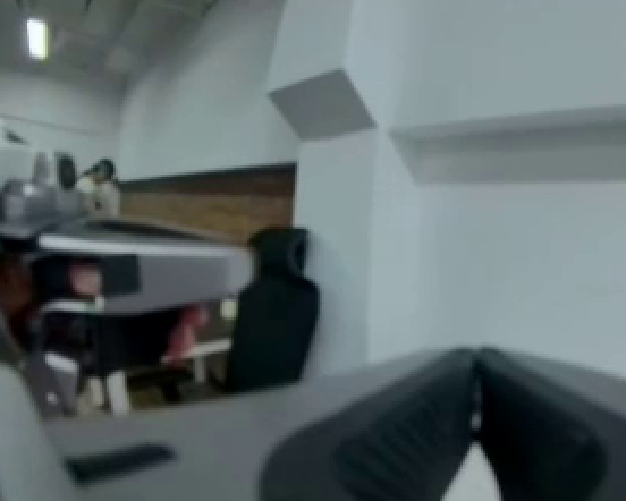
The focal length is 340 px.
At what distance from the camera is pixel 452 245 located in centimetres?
97.9

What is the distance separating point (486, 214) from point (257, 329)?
33.31 inches

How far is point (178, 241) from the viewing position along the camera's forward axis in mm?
180

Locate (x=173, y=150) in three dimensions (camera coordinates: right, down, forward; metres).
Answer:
(-1.128, -0.729, 2.801)

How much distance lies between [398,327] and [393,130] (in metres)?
0.613

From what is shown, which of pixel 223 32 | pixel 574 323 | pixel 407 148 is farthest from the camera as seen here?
pixel 223 32

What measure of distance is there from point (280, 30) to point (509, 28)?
0.843 meters

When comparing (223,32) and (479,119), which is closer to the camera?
(479,119)

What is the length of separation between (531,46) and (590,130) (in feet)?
0.892

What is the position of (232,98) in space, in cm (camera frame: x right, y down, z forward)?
(-50.6, -83.7, 197.5)

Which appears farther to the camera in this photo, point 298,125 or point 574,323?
point 298,125

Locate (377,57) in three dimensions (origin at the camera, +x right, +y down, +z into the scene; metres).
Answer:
(0.155, -0.568, 0.920)

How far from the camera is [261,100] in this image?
1.687 metres

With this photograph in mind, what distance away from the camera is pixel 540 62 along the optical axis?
1.894ft

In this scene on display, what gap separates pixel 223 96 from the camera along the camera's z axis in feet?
6.839

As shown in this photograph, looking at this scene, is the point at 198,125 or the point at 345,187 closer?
the point at 345,187

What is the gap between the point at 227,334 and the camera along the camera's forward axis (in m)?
1.489

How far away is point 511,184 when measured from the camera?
2.654 ft

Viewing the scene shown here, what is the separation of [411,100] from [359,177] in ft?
0.911

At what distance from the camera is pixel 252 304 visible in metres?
1.299

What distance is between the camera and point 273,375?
1.147 m

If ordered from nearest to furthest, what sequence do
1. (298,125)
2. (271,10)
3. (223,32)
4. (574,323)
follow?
1. (574,323)
2. (298,125)
3. (271,10)
4. (223,32)

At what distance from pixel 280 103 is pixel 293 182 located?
57.4cm
